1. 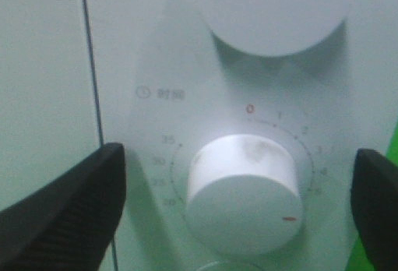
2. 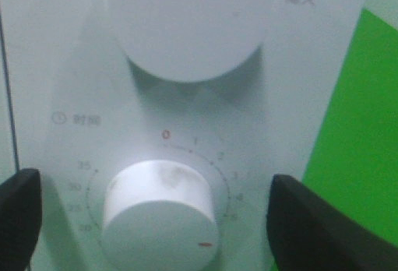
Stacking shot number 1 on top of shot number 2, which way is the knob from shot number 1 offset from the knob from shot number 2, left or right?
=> right
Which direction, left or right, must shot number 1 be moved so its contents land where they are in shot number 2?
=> left
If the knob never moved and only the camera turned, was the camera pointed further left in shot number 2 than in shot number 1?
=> no
